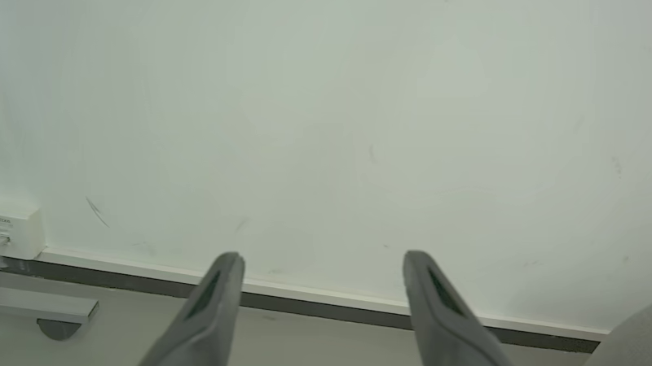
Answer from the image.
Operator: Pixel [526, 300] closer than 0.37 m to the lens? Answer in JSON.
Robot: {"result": false}
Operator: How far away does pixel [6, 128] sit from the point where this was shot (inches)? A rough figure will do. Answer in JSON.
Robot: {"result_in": 25}
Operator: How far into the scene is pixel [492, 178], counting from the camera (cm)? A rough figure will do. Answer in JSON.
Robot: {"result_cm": 70}
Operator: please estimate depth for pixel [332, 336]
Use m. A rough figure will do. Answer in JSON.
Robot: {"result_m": 0.77}
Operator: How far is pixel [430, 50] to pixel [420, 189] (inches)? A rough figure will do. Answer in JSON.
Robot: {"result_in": 9}
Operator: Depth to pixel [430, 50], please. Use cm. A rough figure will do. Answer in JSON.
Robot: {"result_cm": 62}
